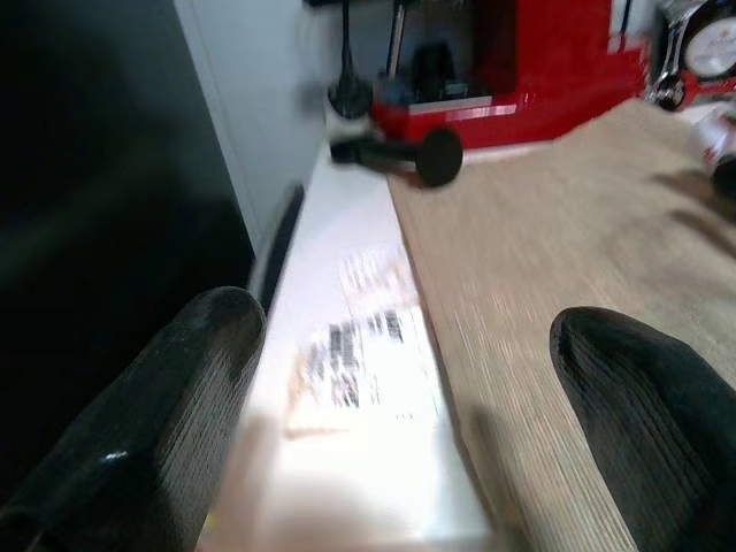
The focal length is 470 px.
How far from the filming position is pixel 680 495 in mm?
61

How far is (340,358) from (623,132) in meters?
0.319

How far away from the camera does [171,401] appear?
0.204 feet

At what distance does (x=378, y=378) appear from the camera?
20.0cm

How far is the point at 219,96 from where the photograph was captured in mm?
639

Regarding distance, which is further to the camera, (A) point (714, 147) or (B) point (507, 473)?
(A) point (714, 147)

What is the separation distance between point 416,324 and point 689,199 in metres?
0.190

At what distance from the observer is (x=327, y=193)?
0.414m

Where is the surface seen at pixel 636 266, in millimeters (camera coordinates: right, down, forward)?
(133, -5, 235)

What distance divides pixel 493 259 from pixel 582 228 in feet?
0.202

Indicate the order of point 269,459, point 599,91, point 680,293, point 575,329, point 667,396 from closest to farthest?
point 667,396
point 575,329
point 269,459
point 680,293
point 599,91

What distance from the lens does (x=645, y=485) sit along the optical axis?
0.224 feet

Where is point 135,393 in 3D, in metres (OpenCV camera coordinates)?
(-0.032, 0.016, 0.063)

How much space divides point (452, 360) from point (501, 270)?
3.10 inches

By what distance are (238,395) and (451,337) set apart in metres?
0.136

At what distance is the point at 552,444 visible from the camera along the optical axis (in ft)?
0.500

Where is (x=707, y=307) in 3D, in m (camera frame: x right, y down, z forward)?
(0.142, 0.014, 0.197)

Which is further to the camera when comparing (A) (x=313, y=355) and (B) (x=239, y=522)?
(A) (x=313, y=355)

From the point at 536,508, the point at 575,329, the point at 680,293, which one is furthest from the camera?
the point at 680,293

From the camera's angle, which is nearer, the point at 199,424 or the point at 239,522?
the point at 199,424

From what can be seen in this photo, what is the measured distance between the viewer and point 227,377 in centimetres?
7.9

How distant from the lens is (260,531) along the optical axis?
151 mm

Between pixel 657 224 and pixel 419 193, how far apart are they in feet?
0.564
